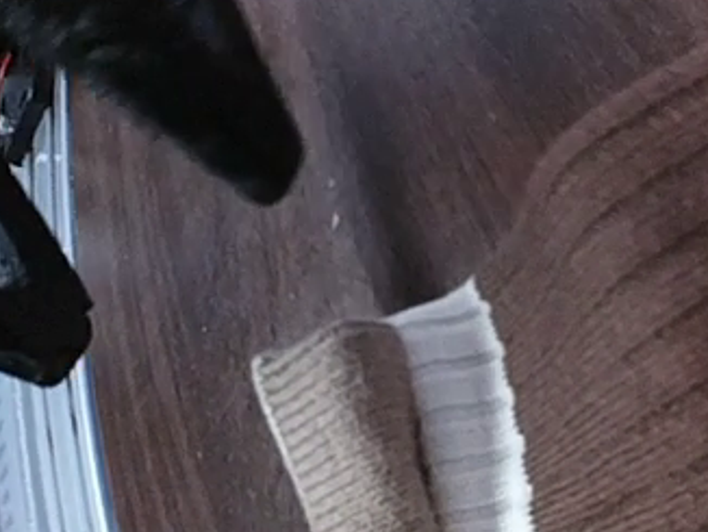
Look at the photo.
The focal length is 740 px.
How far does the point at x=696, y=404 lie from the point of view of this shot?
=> 7.3 cm.
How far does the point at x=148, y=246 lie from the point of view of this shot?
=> 19.7 cm.
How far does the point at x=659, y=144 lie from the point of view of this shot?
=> 8.2 cm.
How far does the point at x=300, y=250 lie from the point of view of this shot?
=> 14.0 cm.
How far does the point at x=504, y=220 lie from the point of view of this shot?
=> 10.2 cm.
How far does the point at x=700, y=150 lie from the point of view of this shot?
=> 7.8 cm.
